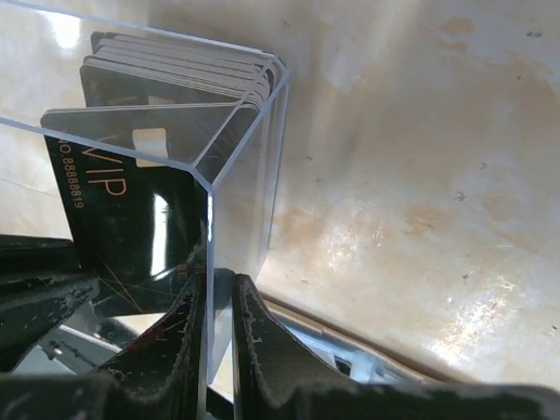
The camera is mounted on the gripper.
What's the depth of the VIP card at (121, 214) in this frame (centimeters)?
13.0 cm
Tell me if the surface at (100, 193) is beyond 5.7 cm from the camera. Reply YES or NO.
YES
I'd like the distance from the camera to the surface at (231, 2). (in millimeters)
139 mm
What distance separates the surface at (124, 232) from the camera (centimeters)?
13.3 cm
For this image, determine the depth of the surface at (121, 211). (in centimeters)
12.9 cm
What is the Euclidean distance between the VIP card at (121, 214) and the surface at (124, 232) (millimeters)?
6 mm
